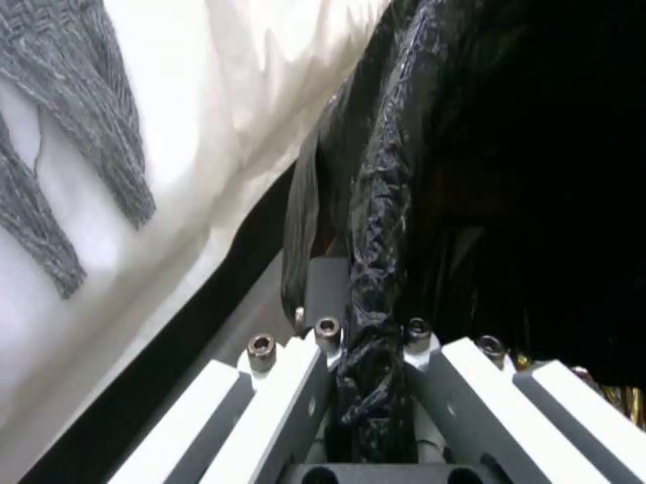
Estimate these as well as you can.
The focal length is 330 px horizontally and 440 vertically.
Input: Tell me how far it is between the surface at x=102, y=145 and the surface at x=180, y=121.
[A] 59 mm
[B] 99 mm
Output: [A]
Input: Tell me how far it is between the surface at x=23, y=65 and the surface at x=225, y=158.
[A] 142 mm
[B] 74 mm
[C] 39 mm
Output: [A]
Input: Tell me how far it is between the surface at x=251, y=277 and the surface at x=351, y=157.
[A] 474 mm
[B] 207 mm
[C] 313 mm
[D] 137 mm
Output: [C]
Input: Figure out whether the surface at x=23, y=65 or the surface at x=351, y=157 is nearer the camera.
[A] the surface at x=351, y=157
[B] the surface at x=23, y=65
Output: [A]
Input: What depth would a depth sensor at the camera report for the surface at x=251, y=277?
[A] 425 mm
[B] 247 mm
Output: [A]
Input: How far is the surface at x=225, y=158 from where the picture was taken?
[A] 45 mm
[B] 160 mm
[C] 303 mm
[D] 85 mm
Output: [C]
